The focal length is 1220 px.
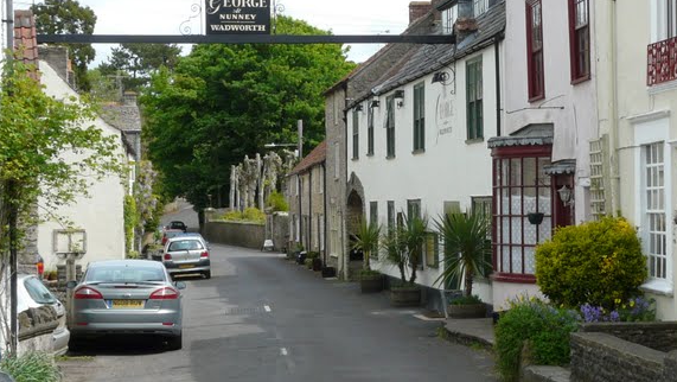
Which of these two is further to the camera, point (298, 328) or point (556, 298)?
point (298, 328)

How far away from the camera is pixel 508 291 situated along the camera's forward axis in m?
22.5

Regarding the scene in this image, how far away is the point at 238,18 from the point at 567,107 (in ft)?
27.8

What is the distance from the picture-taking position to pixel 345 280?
142ft

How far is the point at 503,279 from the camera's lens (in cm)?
2258

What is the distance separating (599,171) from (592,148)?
46cm

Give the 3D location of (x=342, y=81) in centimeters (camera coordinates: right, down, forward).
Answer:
(14, -402, 4487)

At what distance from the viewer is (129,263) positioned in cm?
2209

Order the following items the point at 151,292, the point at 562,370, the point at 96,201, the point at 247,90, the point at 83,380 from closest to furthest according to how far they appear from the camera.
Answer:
the point at 562,370 < the point at 83,380 < the point at 151,292 < the point at 96,201 < the point at 247,90

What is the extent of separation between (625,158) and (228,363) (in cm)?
678

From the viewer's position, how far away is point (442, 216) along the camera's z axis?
30.0 meters

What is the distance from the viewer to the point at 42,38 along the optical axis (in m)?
23.1

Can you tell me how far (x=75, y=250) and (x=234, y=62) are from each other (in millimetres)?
36447

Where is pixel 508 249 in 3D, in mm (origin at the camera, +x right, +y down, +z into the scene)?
(3166, 1097, 22638)

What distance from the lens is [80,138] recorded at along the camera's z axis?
52.6 ft

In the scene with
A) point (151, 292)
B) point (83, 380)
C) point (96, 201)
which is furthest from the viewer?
point (96, 201)

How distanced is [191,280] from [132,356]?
22.8 meters

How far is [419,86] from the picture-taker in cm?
3303

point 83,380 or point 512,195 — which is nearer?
point 83,380

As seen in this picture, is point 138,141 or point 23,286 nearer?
point 23,286

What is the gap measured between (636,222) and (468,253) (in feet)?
29.4

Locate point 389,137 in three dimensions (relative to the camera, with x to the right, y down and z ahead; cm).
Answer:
(156, -164, 3718)

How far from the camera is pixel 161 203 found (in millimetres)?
62317
